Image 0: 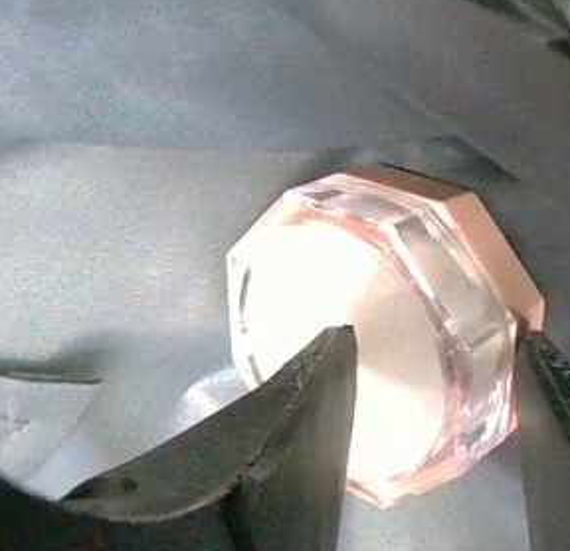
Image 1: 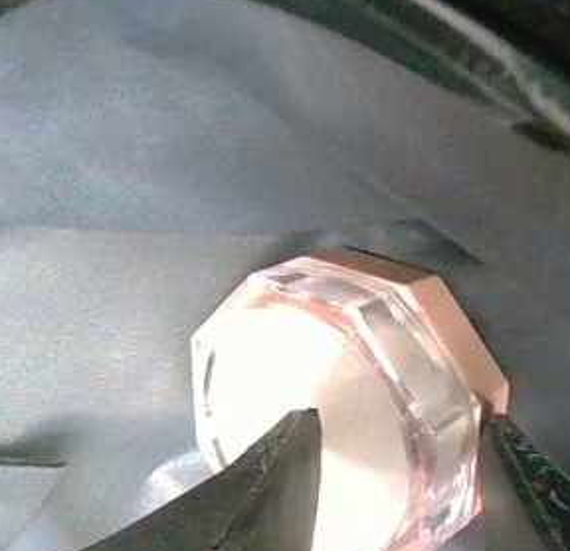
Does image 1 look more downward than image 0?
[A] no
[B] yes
A
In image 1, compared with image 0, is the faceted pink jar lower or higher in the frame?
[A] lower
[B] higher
A
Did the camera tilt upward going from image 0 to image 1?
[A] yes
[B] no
A
